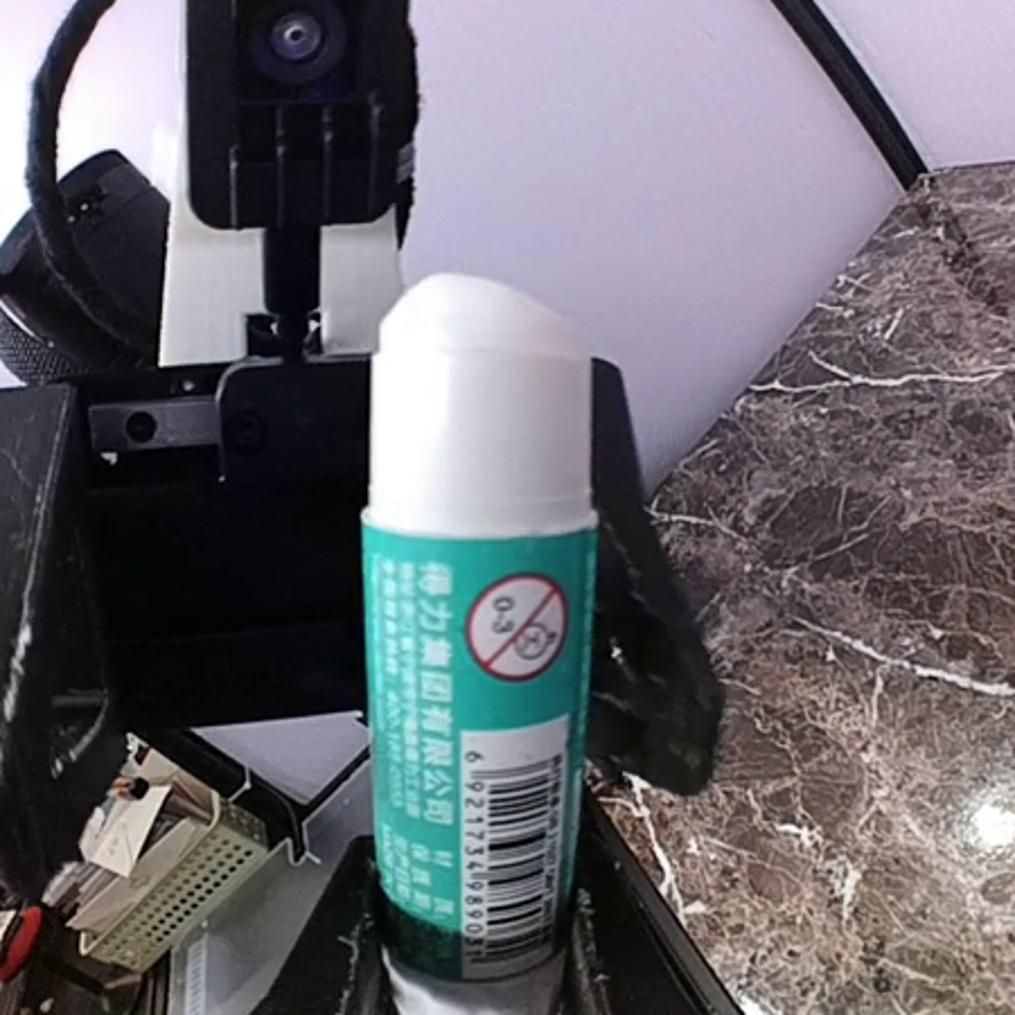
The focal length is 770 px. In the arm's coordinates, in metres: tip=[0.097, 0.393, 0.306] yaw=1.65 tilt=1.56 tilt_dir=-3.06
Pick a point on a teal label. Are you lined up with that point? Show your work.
Teal label: pixel (479, 625)
Going straight down, the gripper lands: below the picture
Error right in the picture ≈ 0.032 m
Error up in the picture ≈ -0.008 m (measured in the arm's xy plane; from this camera angle, the point appears above the landing spot)
Picture right, in the arm's axes = (cos(yaw), sin(yaw)) = (cos(1.65), sin(1.65)) = (-0.079, 0.997)
Picture up, in the arm's axes = (-sin(yaw), cos(yaw)) = (-0.997, -0.079)
Move = error right × picture right + error up × picture up = 0.032 × (-0.079, 0.997) + (-0.008) × (-0.997, -0.079) = (0.005, 0.033) m
New position = tip + move = (0.097, 0.393) + (0.005, 0.033) = (0.102, 0.426) m
Length of the move = √(0.005² + 0.033²) = 0.033 m
Lined up (within 0.02 m)? 0.033 ≥ 0.02, so no
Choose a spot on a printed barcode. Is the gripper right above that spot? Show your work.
Printed barcode: pixel (515, 772)
Going straight down, the gripper lands: below the picture
Error right in the picture ≈ 0.025 m
Error up in the picture ≈ -0.012 m (measured in the arm's xy plane; from this camera angle, the point appears above the landing spot)
Picture right, in the arm's axes = (cos(yaw), sin(yaw)) = (cos(1.65), sin(1.65)) = (-0.079, 0.997)
Picture up, in the arm's axes = (-sin(yaw), cos(yaw)) = (-0.997, -0.079)
Move = error right × picture right + error up × picture up = 0.025 × (-0.079, 0.997) + (-0.012) × (-0.997, -0.079) = (0.010, 0.026) m
New position = tip + move = (0.097, 0.393) + (0.010, 0.026) = (0.107, 0.419) m
Length of the move = √(0.010² + 0.026²) = 0.028 m
Lined up (within 0.02 m)? 0.028 ≥ 0.02, so no
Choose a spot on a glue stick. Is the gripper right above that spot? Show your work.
Glue stick: pixel (479, 513)
Going straight down, the gripper lands: below the picture
Error right in the picture ≈ 0.038 m
Error up in the picture ≈ -0.004 m
Picture right, in the arm's axes = (cos(yaw), sin(yaw)) = (cos(1.65), sin(1.65)) = (-0.079, 0.997)
Picture up, in the arm's axes = (-sin(yaw), cos(yaw)) = (-0.997, -0.079)
Move = error right × picture right + error up × picture up = 0.038 × (-0.079, 0.997) + (-0.004) × (-0.997, -0.079) = (0.001, 0.038) m
New position = tip + move = (0.097, 0.393) + (0.001, 0.038) = (0.098, 0.431) m
Length of the move = √(0.001² + 0.038²) = 0.038 m
Lined up (within 0.02 m)? 0.038 ≥ 0.02, so no
